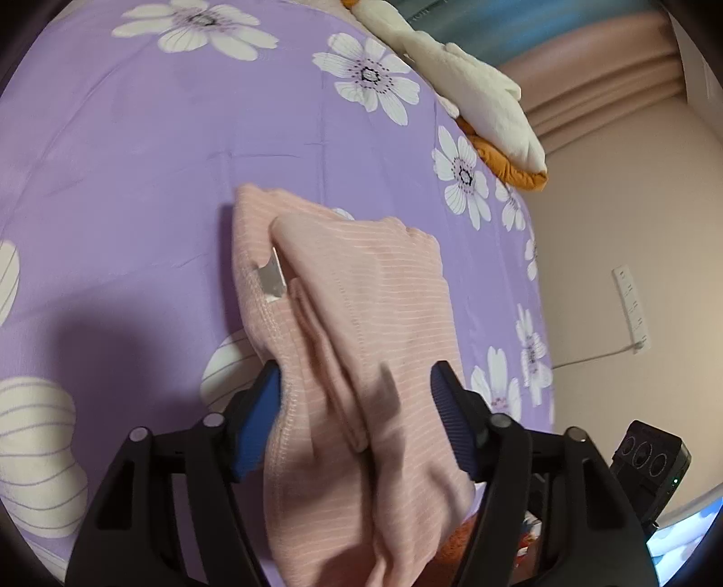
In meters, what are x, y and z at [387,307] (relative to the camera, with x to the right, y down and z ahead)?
(0.017, 0.008, 0.189)

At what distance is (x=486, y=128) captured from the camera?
1.985ft

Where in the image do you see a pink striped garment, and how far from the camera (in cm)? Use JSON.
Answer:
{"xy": [362, 294], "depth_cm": 17.4}

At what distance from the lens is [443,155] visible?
0.507 metres

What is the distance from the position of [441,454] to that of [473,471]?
4.10 inches

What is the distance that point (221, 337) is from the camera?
13.8 centimetres

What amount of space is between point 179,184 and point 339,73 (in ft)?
1.296

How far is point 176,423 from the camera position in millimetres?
105

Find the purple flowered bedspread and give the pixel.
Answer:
(136, 135)

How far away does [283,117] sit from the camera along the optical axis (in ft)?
0.790

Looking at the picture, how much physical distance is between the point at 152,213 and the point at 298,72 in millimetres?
318

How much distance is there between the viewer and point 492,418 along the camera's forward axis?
7.6cm

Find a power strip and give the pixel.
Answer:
[631, 306]

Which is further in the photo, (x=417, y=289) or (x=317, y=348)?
(x=417, y=289)

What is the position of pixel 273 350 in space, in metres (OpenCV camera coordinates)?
(-0.041, 0.026, 0.122)

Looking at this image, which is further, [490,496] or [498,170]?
[498,170]

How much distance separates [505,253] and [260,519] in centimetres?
71.7

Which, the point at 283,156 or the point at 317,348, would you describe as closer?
the point at 317,348

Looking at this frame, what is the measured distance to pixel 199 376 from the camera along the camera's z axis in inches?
4.80

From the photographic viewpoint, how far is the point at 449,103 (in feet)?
1.916
